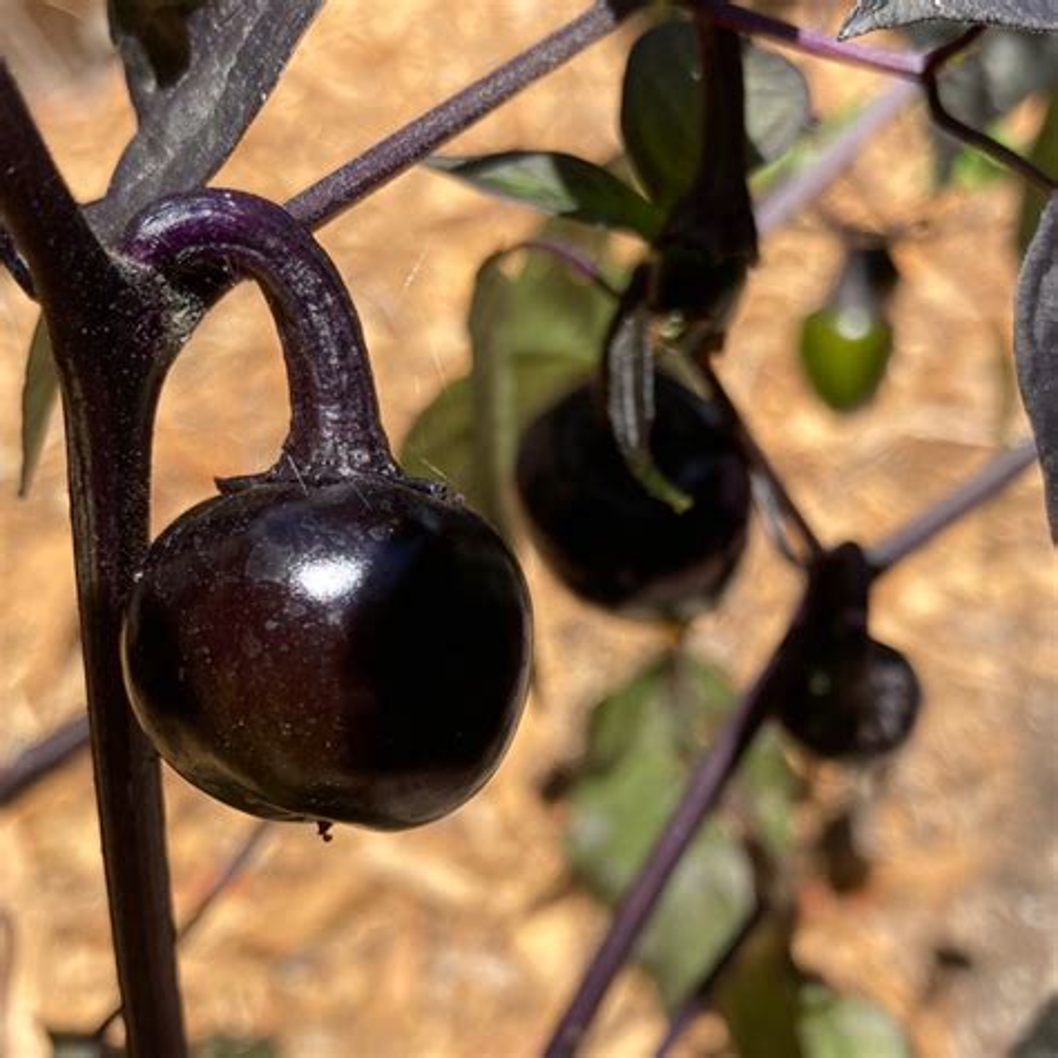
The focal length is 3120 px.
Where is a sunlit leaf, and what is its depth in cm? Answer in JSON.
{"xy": [534, 353], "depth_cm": 27.4}
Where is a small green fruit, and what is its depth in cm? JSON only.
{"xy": [851, 331], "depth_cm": 32.0}
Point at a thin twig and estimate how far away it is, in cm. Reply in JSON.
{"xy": [208, 900], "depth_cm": 25.5}
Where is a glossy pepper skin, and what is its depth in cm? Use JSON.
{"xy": [329, 652], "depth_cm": 17.9}
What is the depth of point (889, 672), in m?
0.260
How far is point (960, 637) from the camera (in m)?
0.379
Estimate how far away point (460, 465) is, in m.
0.265
